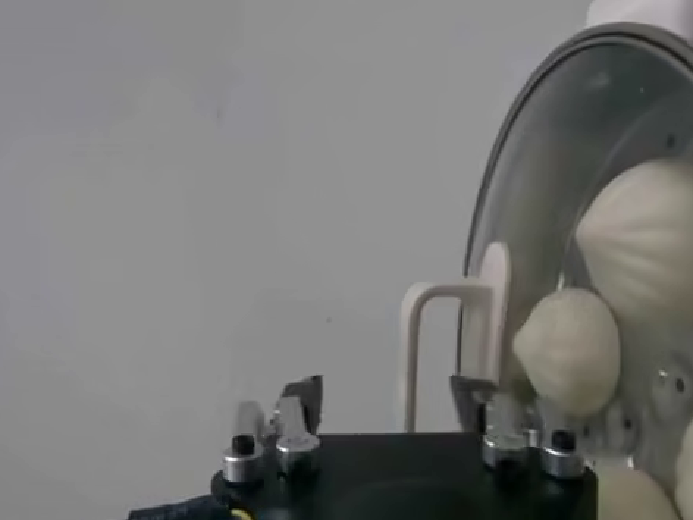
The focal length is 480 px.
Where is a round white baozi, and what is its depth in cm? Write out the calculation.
Location: (568, 332)
Edges: (545, 299), (601, 405)
Span in the image = √((601 − 545)² + (405 − 299)²) = 120 px
Actual span ≈ 6.9 cm
Depth = focal length × actual span ÷ span in the image = 480 × 6.9 ÷ 120 = 27.6 cm
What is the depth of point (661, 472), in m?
0.237
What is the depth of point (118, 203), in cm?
54.0
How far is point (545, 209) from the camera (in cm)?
30.2
